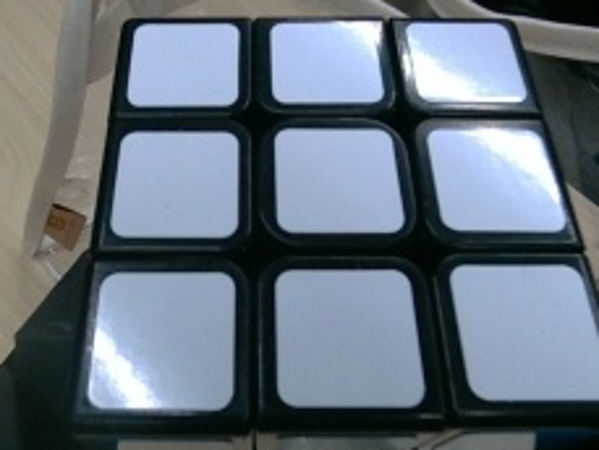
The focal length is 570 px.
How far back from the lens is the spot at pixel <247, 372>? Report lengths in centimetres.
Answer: roughly 6 cm
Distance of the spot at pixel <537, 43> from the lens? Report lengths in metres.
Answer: roughly 0.20 m
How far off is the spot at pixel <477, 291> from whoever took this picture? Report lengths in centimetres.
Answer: roughly 7 cm
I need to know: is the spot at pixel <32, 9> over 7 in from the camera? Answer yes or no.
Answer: yes
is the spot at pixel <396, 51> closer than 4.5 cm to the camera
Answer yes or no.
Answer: no
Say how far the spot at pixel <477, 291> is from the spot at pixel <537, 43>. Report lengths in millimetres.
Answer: roughly 153 mm
